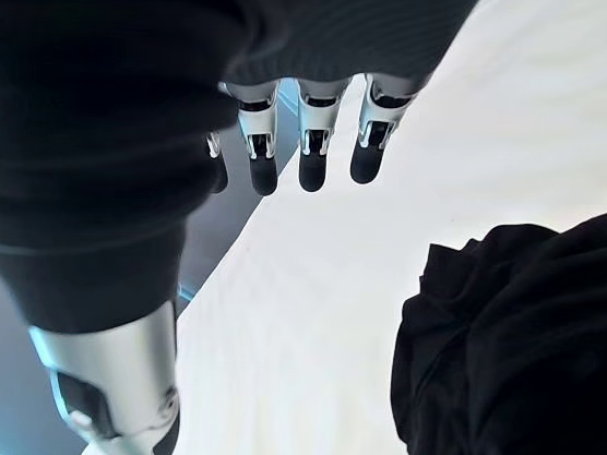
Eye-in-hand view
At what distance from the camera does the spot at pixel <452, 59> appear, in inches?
It's roughly 16.7 in from the lens.
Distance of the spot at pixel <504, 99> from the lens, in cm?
Around 29.0 cm.
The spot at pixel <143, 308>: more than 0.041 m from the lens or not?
Yes.
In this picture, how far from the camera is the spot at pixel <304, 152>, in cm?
Somewhere near 19.5 cm.
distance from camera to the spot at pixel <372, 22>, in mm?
Maybe 71 mm.
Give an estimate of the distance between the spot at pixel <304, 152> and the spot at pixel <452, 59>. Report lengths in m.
0.319 m
